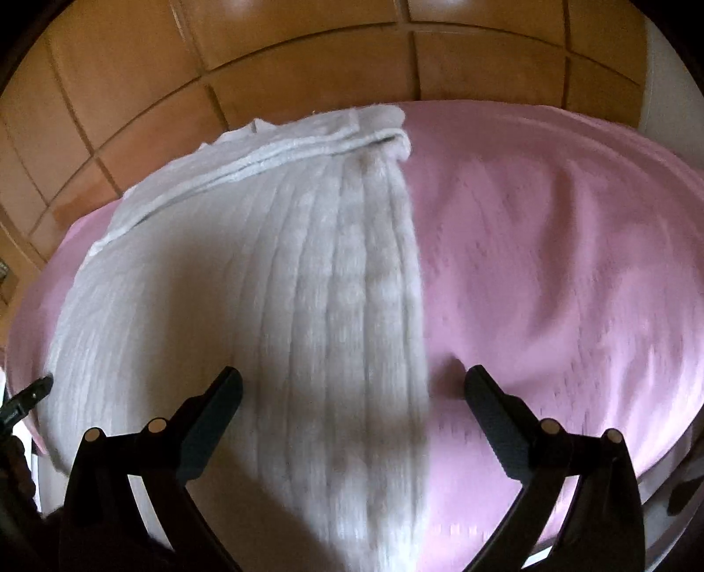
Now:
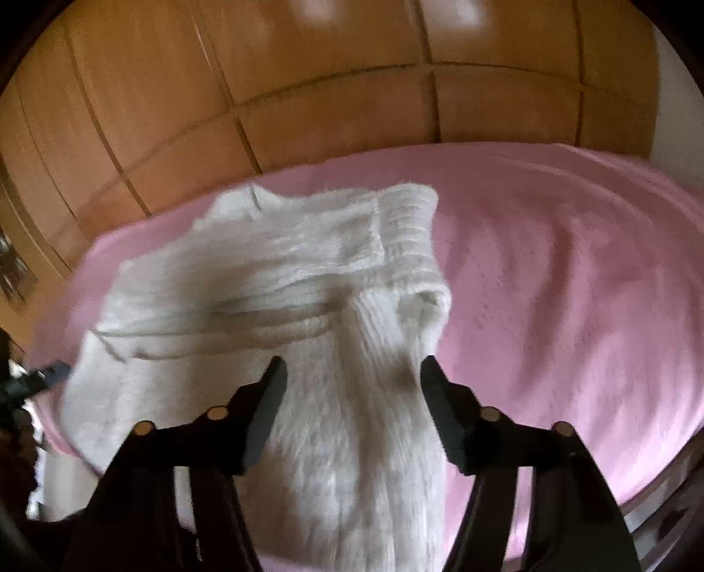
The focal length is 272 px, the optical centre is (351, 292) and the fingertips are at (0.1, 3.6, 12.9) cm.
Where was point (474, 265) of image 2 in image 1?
[468, 193]
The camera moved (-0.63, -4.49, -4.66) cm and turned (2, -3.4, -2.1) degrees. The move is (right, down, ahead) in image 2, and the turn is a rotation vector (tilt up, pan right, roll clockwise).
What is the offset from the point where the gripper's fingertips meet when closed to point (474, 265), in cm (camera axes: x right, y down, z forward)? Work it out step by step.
Same point in image 1: (468, 193)
Lens distortion: too large to triangulate
Depth by eye: about 23.4 cm
Right of the camera: about 11.4 cm
Down from the camera: about -2.6 cm
Offset = (right, down, depth) - fingertips = (11.4, -2.6, 23.4) - (0.1, 3.6, 12.9) = (11.3, -6.2, 10.5) cm
Is that point where the fingertips would close? no
